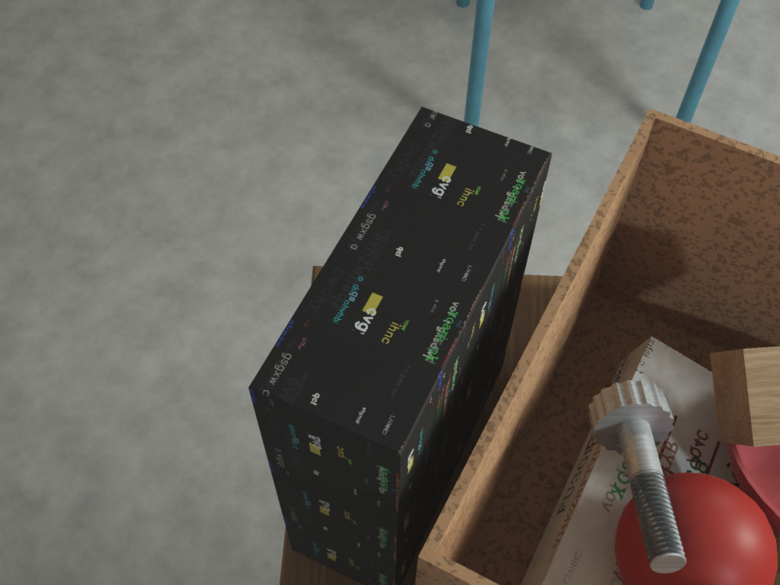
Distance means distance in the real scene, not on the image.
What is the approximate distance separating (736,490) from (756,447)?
0.284 ft

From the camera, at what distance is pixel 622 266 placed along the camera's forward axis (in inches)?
23.06

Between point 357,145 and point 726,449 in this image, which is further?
point 357,145

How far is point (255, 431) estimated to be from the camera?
1.458 meters

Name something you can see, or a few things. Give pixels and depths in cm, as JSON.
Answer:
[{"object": "bolt", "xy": [636, 434], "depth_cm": 44.3}]

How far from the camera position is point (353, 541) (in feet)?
1.520

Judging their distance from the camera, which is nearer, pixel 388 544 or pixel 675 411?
pixel 388 544

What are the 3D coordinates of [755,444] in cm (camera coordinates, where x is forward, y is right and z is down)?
(43.8, 16.8, 7.0)

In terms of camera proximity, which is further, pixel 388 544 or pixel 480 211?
pixel 388 544

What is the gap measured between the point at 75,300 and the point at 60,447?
0.263 meters

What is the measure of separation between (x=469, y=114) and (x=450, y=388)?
1.334 meters

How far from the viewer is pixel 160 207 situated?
168.3 cm

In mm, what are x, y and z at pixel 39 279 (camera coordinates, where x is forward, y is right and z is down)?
(1601, -592, -21)

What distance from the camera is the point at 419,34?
1918mm

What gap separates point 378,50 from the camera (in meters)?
1.893

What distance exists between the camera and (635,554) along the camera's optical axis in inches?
17.00

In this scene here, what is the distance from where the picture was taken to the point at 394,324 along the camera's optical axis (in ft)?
1.224

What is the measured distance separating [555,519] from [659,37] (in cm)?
161.4
